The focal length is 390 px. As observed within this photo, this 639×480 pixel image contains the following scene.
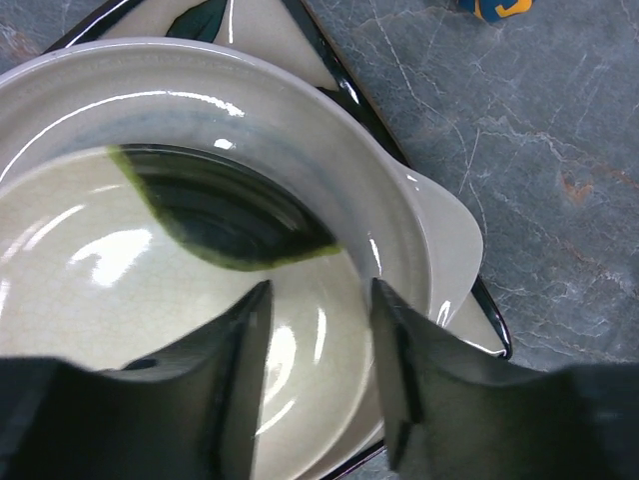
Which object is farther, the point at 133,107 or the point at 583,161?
the point at 583,161

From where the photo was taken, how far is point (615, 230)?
192mm

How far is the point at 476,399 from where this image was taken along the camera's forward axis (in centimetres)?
4.7

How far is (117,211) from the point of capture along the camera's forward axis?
0.437ft

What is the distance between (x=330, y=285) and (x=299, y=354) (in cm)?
3.3

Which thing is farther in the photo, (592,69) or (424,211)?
(592,69)

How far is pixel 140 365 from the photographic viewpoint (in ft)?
0.24

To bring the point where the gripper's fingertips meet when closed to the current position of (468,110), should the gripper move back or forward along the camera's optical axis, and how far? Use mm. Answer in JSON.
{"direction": "forward", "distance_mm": 20}

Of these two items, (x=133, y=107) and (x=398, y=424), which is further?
(x=133, y=107)

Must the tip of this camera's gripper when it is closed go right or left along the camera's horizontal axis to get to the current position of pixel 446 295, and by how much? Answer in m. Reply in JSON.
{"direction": "right", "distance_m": 0.047}

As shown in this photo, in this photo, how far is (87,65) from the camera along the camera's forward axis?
117 millimetres

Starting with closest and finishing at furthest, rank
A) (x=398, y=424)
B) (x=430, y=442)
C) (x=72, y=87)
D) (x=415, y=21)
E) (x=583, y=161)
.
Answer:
(x=430, y=442), (x=398, y=424), (x=72, y=87), (x=415, y=21), (x=583, y=161)

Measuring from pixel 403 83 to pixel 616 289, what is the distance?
0.15 m

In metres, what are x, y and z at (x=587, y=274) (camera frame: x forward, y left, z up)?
(0.197, -0.134, -0.017)

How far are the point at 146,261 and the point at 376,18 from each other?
0.13 metres

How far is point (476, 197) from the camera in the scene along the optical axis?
0.592ft

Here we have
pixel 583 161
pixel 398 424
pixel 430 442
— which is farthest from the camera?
pixel 583 161

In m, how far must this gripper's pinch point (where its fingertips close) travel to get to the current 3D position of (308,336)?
0.02

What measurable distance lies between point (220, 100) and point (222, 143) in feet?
0.05

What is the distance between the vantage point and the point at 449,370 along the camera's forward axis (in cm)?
6.8

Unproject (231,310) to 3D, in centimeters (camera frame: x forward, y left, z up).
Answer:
(11.2, 2.7, -2.0)

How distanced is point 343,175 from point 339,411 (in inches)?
3.78

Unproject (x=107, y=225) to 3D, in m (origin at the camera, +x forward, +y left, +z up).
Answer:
(0.135, 0.076, 0.006)

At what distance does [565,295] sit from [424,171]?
0.333ft

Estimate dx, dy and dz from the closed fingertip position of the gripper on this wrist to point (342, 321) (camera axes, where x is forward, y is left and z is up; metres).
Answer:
(0.004, -0.009, -0.013)

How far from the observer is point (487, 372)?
6.6 centimetres

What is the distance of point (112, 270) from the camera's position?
141mm
